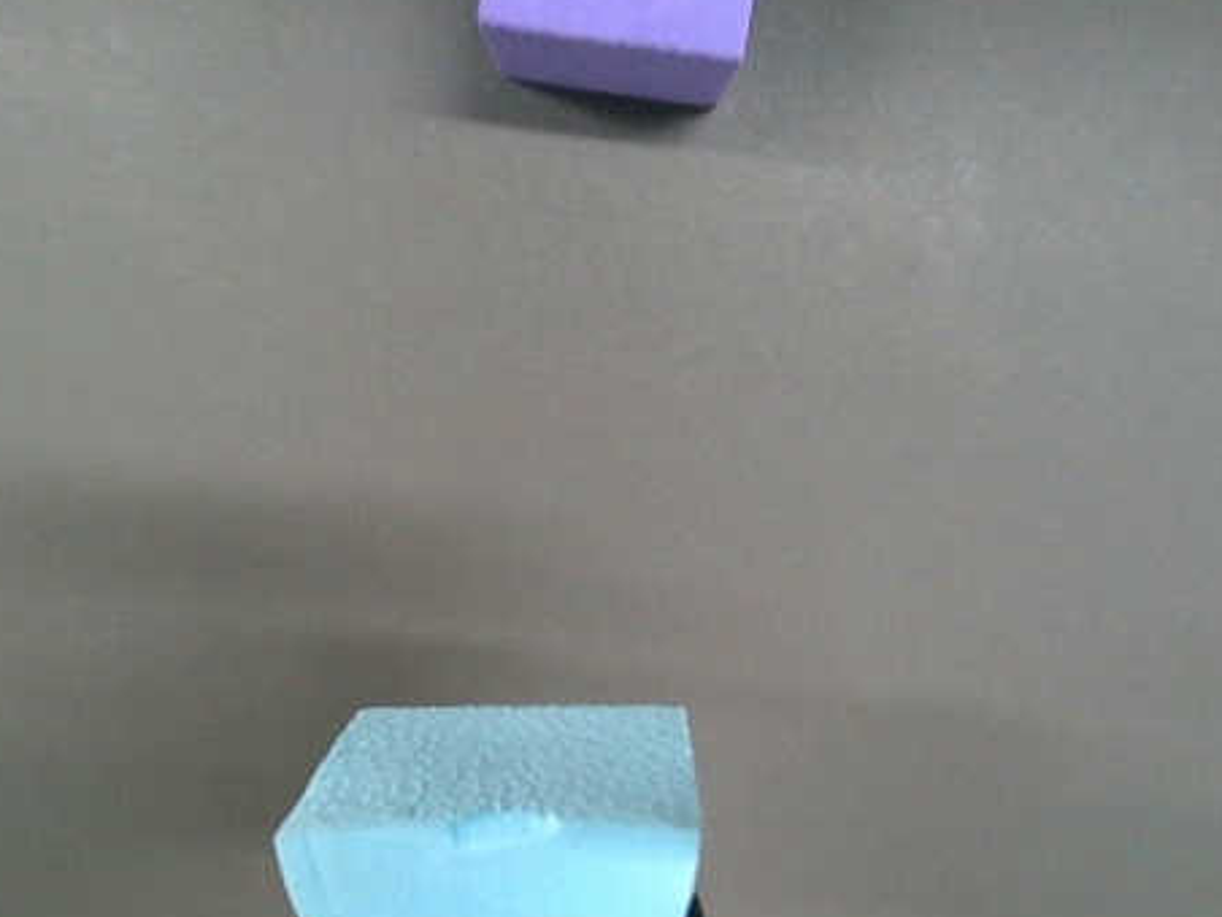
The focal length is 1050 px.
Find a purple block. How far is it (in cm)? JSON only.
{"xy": [620, 9], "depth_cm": 23.7}
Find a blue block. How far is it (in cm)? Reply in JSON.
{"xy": [487, 875], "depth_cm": 14.1}
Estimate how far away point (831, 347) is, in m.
0.31
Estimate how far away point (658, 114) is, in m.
0.29
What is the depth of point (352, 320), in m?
0.31
